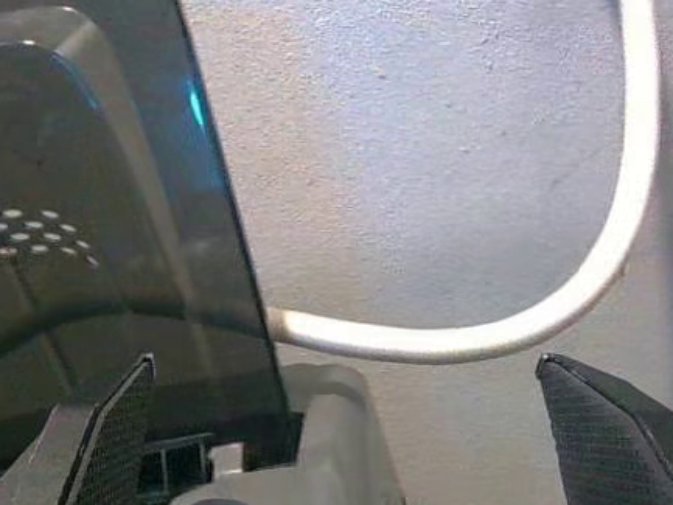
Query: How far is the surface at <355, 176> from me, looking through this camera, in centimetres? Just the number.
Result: 45.8
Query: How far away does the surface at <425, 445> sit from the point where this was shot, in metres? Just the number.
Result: 0.473
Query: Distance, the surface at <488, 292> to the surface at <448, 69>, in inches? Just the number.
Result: 6.4
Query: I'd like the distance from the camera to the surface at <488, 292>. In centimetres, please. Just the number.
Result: 47.2
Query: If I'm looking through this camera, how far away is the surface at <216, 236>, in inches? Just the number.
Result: 10.7
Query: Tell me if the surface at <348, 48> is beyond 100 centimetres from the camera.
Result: no
